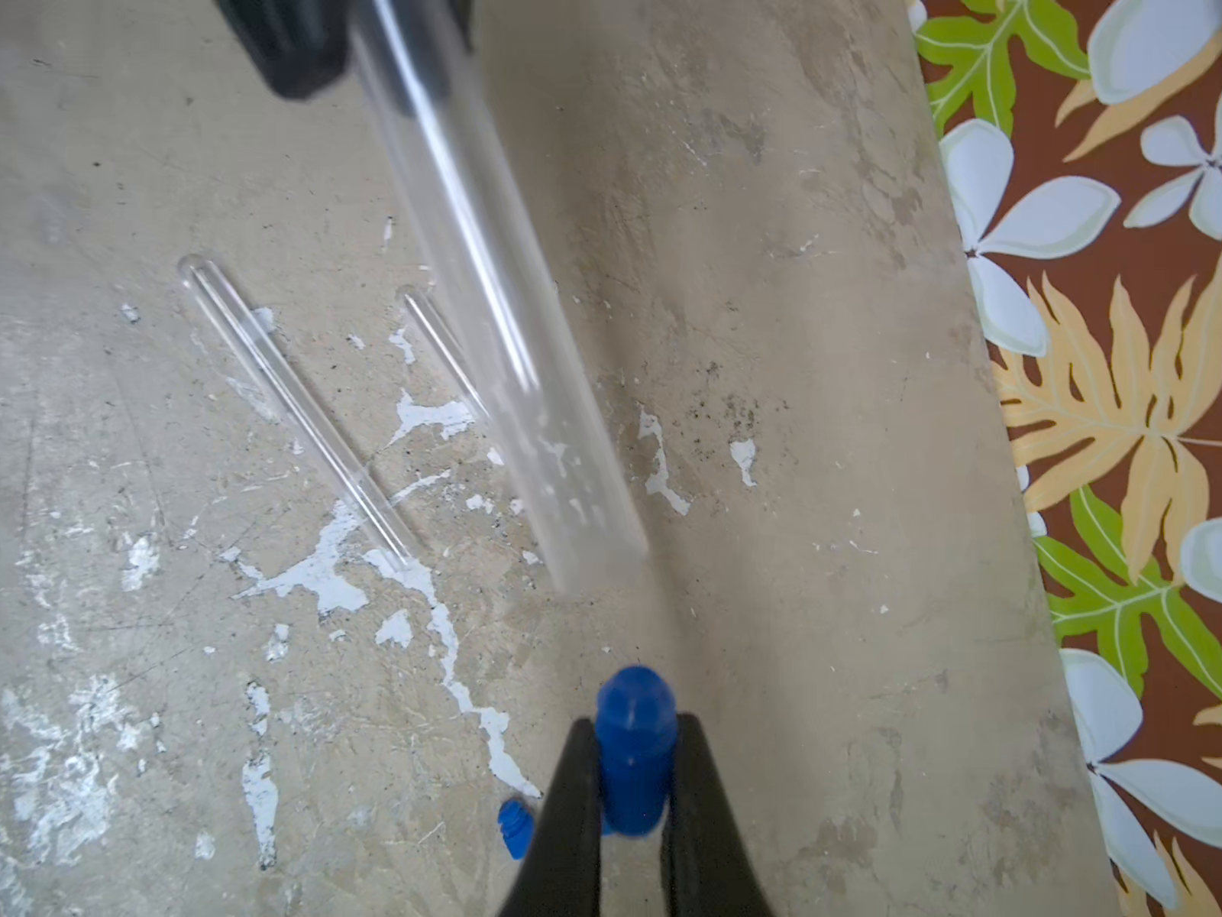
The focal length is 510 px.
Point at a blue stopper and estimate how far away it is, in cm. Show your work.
Location: (636, 727)
Edges: (599, 754), (674, 747)
Size in the image = √((674 - 599)² + (754 - 747)²) = 75 px
Actual size ≈ 1.2 cm
Depth = focal length × actual size / size in the image = 510 × 1.2 / 75 = 8.2 cm
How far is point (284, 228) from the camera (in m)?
0.236
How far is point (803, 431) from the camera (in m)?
0.370
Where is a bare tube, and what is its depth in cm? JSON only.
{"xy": [203, 278], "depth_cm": 21.4}
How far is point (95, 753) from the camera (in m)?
0.189
